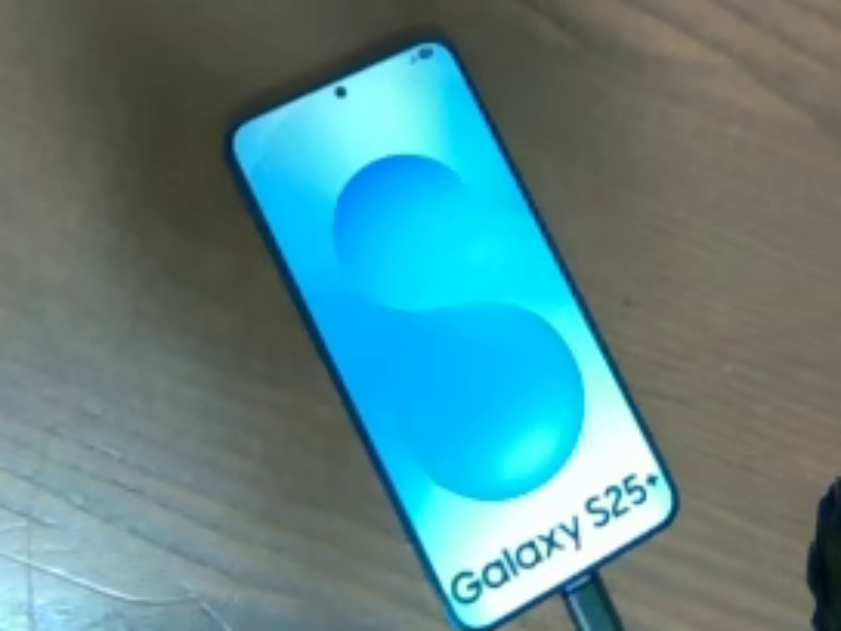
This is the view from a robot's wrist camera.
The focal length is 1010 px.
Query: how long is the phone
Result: It's 15.6cm long.
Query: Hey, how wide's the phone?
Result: Best guess: 7.3cm.
